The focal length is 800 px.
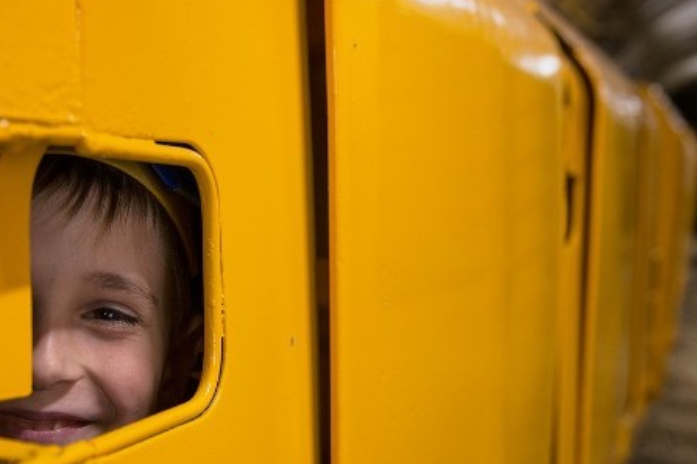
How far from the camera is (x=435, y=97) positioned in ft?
4.15

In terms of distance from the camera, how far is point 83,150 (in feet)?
2.25

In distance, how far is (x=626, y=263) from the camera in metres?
3.89

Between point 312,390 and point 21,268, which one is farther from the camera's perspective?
point 312,390

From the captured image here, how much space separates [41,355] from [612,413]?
339 cm

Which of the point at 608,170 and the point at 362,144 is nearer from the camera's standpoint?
the point at 362,144

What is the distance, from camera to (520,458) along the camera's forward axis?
6.32ft

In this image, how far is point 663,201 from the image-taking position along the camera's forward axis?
595 cm

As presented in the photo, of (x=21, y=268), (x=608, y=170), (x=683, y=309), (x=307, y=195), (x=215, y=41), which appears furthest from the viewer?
(x=683, y=309)

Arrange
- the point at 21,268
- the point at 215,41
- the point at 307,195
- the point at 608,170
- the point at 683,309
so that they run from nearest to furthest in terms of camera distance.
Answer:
the point at 21,268 < the point at 215,41 < the point at 307,195 < the point at 608,170 < the point at 683,309

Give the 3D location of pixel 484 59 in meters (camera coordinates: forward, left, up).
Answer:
(1.50, -0.25, 0.31)

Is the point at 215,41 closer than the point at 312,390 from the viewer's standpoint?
Yes

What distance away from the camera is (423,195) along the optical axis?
123 cm

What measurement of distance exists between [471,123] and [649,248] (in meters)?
4.12

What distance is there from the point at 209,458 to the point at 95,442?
17 centimetres

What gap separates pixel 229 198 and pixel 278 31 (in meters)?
0.23

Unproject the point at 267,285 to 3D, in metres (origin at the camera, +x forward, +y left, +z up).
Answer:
(0.94, 0.10, -0.06)

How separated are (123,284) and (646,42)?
13873 millimetres

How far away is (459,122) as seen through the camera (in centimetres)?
138

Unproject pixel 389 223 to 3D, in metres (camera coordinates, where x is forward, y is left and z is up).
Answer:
(1.11, -0.06, 0.01)

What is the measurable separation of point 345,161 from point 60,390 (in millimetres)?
435

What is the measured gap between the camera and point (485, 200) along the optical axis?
5.06ft

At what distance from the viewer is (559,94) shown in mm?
2183
